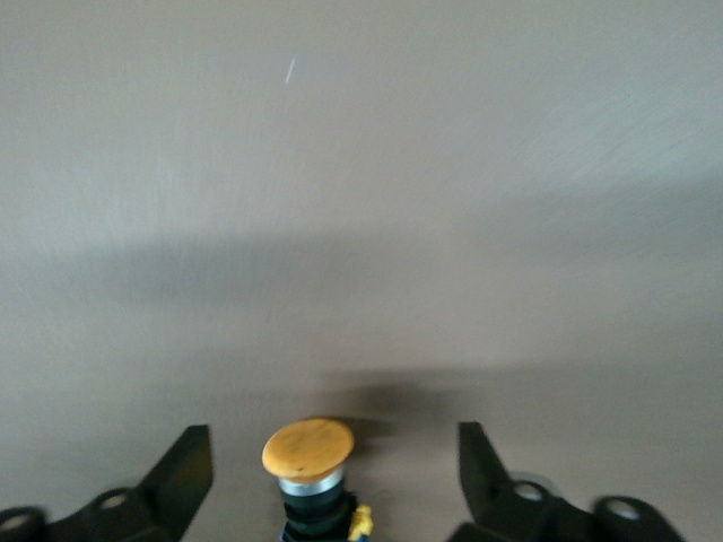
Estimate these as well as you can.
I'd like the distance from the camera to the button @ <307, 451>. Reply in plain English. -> The distance between the lens and the button @ <307, 451> is 18.2 cm.
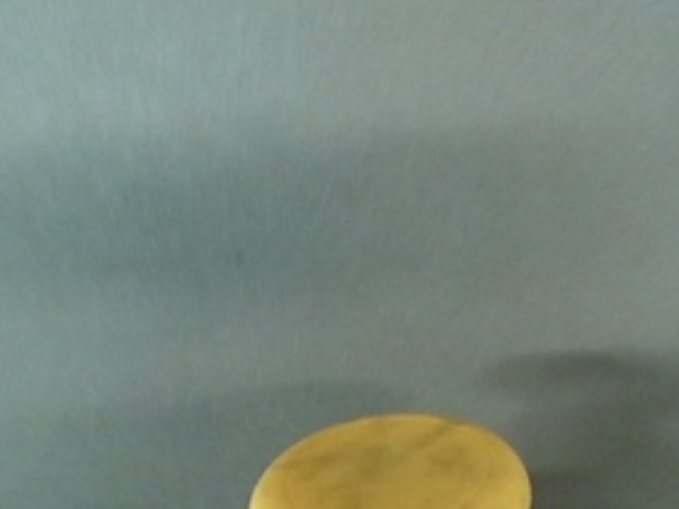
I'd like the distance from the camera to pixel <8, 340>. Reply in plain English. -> The distance between the lens and pixel <8, 340> is 20.7 cm.
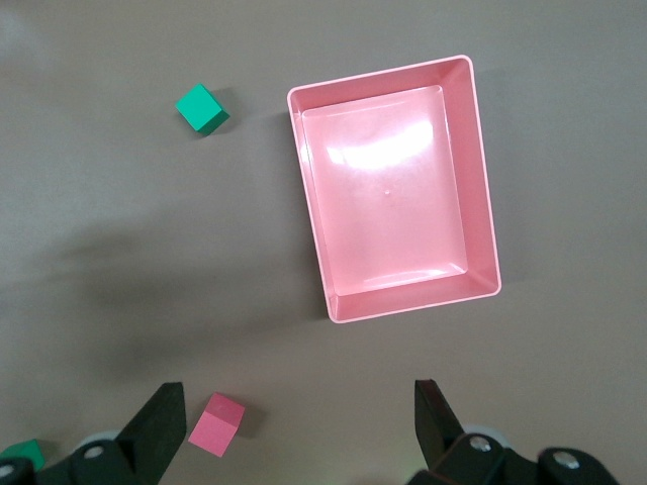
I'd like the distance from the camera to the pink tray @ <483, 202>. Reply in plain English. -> The distance between the lens and the pink tray @ <483, 202> is 52.7 cm.
